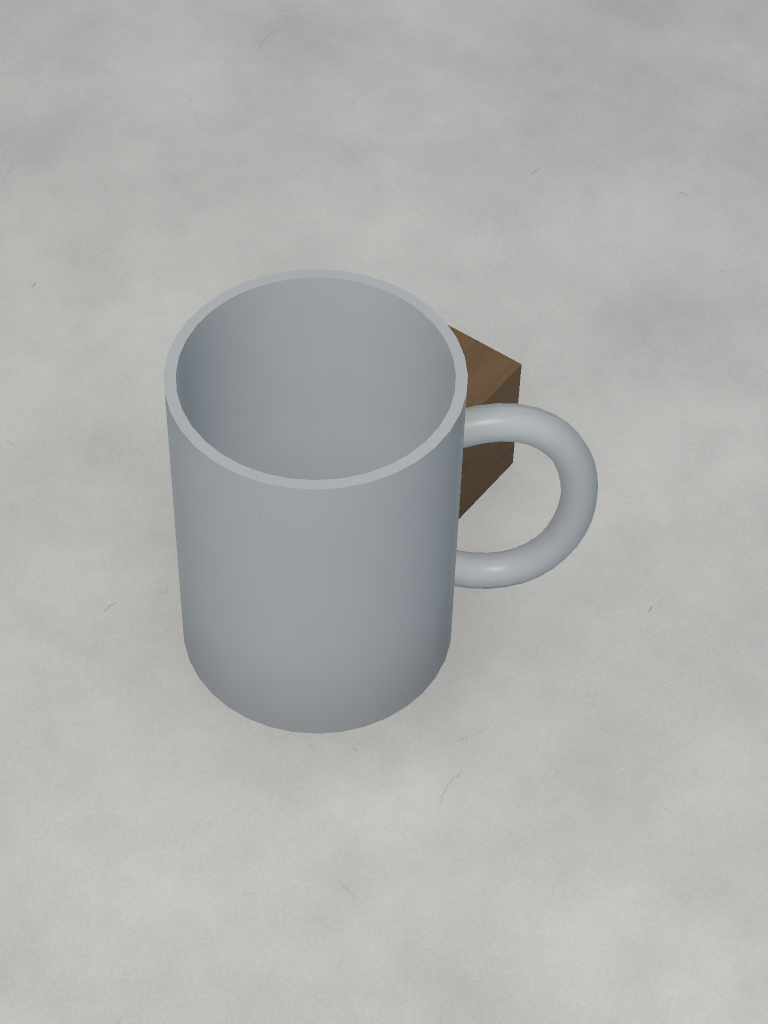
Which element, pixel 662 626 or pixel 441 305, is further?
pixel 441 305

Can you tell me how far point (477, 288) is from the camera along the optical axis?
2.484 feet

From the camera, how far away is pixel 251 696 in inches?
25.07

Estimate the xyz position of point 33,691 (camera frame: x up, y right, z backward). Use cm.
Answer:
(-5.0, -9.7, -65.0)

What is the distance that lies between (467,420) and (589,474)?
3.8 cm

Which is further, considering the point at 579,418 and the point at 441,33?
the point at 441,33

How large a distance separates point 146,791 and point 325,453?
0.357 ft

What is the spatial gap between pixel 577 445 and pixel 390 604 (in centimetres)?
6.4

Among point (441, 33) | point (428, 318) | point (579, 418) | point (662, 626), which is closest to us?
point (428, 318)

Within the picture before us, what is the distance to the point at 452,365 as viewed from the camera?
597 millimetres

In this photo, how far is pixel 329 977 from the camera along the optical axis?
59.4 centimetres

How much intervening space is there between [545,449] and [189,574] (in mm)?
100

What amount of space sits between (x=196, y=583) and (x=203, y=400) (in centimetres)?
4.9

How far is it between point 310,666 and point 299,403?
0.251 ft

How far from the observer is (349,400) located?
25.47 inches

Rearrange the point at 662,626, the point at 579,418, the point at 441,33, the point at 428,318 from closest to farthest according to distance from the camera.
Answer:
the point at 428,318
the point at 662,626
the point at 579,418
the point at 441,33

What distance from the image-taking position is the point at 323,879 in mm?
613

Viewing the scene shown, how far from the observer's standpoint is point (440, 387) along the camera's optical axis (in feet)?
2.014

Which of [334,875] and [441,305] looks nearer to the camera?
[334,875]

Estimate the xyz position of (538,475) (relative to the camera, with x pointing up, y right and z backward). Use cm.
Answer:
(1.1, 4.6, -70.5)

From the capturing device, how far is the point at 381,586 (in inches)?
23.64

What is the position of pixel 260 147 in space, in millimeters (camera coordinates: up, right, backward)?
(124, -42, -800)

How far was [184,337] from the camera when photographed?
23.54 inches
